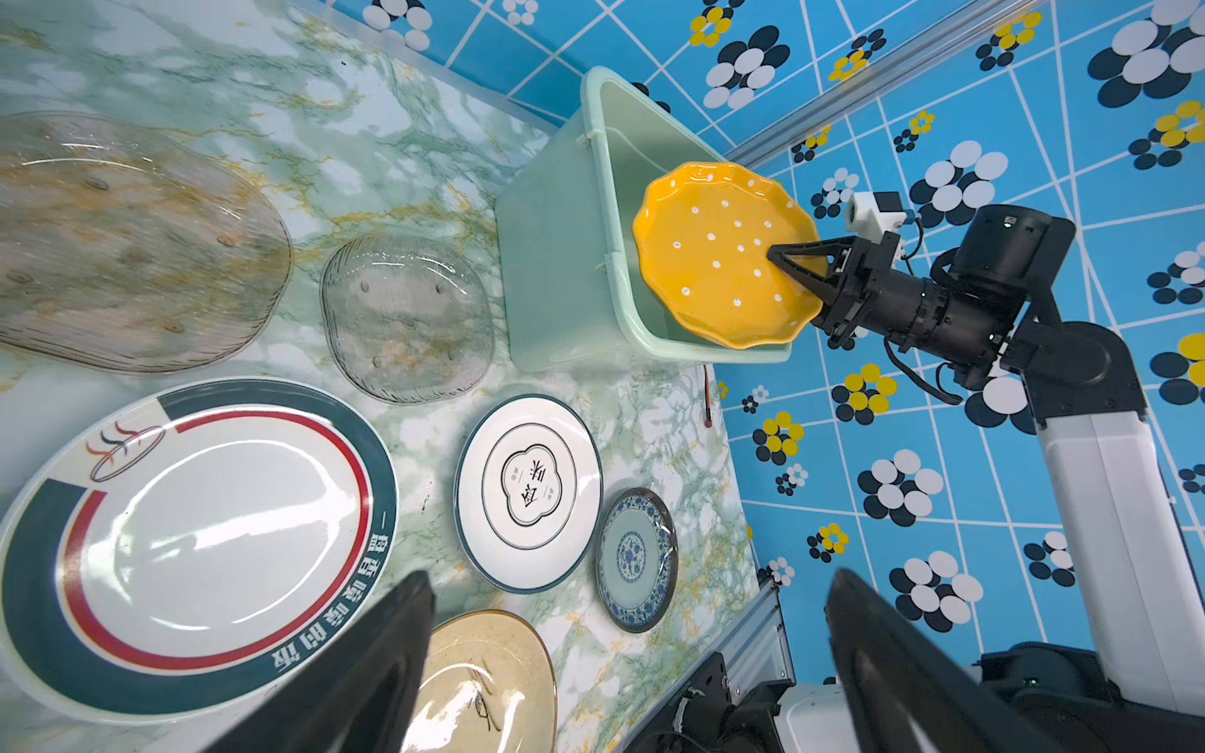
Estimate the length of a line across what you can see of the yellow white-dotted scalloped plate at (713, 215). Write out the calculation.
Actual size ≈ 18.7 cm
Edge pixels: (723, 163), (730, 347)
Size in pixels = sqrt((730 - 723)^2 + (347 - 163)^2) = 184 px
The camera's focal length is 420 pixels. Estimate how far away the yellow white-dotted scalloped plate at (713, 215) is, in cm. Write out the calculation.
Depth = focal length * actual size / size in pixels = 420 * 18.7 / 184 = 42.7 cm
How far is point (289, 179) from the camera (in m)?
0.34
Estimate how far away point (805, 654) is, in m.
0.76
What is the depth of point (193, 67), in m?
0.31
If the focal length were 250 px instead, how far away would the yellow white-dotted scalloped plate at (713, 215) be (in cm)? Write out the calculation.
Depth = focal length * actual size / size in pixels = 250 * 18.7 / 184 = 25.4 cm
